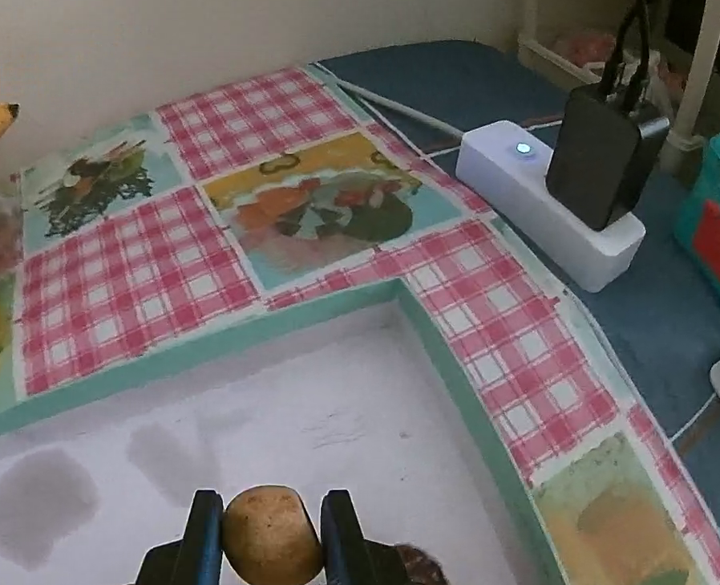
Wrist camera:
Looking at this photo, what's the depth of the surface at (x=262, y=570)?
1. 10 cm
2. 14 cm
1. 10 cm
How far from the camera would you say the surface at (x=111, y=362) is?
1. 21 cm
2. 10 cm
1. 21 cm
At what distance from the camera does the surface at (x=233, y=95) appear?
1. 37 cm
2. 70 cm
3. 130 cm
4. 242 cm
1. 37 cm
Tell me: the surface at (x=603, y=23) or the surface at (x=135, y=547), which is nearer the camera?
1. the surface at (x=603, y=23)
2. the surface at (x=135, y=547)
2. the surface at (x=135, y=547)
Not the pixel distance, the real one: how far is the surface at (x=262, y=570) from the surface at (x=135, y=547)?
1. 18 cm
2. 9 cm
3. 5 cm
2. 9 cm
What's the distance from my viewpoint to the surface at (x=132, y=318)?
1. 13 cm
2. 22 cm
2. 22 cm
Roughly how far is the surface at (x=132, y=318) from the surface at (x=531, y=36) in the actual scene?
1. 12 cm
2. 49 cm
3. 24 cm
2. 49 cm
